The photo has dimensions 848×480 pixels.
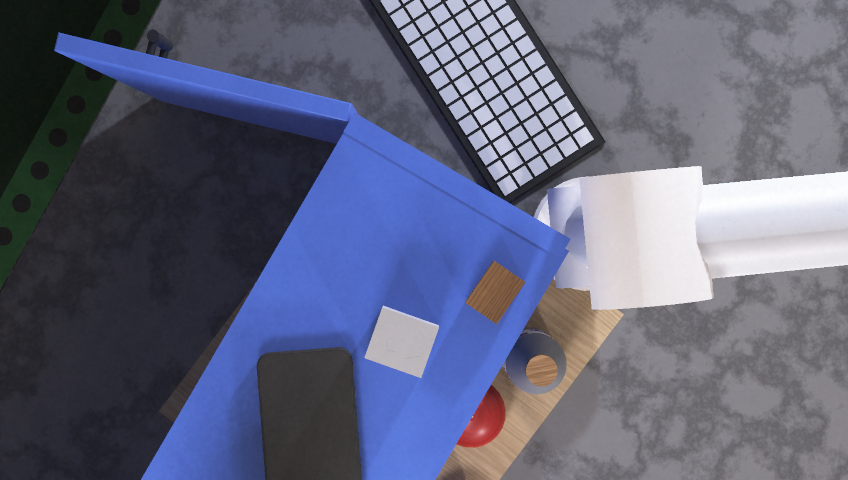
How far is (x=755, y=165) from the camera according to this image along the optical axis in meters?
2.188

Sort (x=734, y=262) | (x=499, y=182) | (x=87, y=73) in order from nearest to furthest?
(x=734, y=262)
(x=499, y=182)
(x=87, y=73)

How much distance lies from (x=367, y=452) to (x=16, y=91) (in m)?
1.175

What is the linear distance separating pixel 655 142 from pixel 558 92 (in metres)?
0.118

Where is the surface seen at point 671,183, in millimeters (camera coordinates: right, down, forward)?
(180, -41, 1500)

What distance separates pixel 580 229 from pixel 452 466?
19.33 inches

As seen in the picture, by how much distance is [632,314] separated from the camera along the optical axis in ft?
7.183

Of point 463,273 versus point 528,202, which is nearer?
point 463,273

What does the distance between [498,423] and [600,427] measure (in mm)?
124

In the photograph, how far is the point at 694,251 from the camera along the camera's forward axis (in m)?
1.508

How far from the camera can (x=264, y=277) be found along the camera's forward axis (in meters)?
1.544

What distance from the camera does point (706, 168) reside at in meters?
2.188

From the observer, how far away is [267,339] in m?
1.544

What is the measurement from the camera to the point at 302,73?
86.13 inches

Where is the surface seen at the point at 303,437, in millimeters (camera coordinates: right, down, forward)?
(-90, 147, 1536)

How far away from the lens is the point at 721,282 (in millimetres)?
2189
